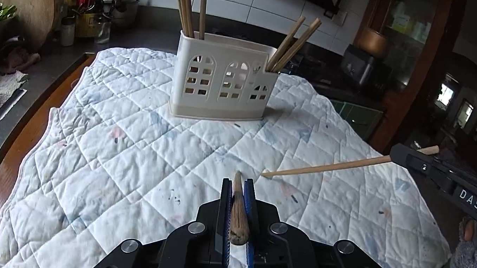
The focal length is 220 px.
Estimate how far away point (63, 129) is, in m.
0.263
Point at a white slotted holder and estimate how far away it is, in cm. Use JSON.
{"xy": [221, 78], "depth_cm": 36.5}
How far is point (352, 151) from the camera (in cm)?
46.9
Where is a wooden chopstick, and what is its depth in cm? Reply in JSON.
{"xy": [274, 59], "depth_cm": 36.2}
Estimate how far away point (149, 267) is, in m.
0.058
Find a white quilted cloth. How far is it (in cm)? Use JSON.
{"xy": [116, 169], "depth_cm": 25.0}
